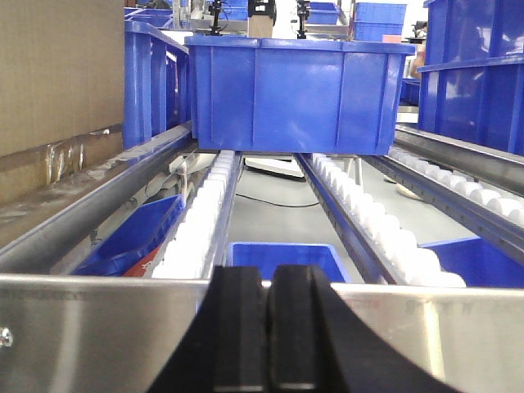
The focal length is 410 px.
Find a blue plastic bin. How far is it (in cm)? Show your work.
Position in the image: (293, 96)
Endpoints: (193, 91), (398, 100)
Size in the image = √((398 - 193)² + (100 - 91)²) = 205 px
Actual size ≈ 32.7 cm
Depth = focal length · actual size / size in the image = 410 · 32.7 / 205 = 65.4 cm
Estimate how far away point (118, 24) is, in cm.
51.5
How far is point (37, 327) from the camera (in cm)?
18.9
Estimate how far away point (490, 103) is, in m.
0.73
